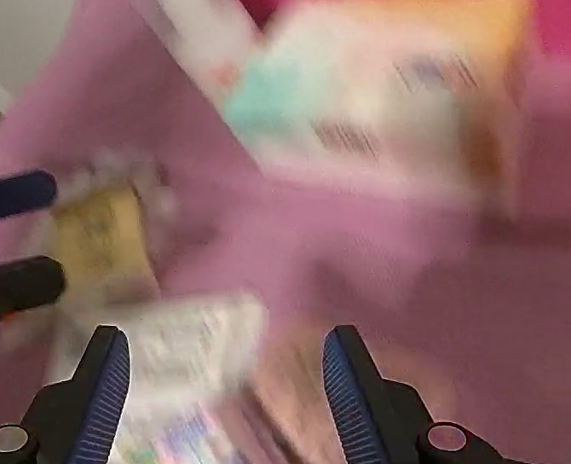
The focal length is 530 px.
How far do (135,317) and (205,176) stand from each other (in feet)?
0.31

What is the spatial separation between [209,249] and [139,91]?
0.626 feet

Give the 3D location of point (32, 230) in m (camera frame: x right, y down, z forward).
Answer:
(-0.186, 0.001, 0.357)

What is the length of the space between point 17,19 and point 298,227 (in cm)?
98.6

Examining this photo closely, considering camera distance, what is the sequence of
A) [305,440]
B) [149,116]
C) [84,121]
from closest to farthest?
[305,440] < [149,116] < [84,121]

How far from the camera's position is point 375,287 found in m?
0.21

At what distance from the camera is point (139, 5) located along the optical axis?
0.23 metres

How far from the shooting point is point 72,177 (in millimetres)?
369

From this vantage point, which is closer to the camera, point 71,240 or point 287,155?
point 287,155

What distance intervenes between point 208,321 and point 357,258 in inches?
2.78

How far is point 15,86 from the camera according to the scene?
1293 mm

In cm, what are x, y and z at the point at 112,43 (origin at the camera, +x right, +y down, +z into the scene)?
(-17.0, -18.8, 48.0)

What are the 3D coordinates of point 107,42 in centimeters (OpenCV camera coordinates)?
(-18.0, -19.4, 49.1)

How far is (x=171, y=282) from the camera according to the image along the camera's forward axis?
26.6 cm

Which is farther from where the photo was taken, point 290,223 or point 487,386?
point 290,223

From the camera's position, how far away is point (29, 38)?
0.98m

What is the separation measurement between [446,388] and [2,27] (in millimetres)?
1184

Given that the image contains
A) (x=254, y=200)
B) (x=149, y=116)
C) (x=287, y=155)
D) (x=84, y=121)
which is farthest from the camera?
(x=84, y=121)

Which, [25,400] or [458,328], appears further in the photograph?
[25,400]

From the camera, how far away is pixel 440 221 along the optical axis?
0.21 meters

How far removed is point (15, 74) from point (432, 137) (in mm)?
1332

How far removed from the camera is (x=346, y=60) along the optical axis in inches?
8.25

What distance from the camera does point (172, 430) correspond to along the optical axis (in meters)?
0.17
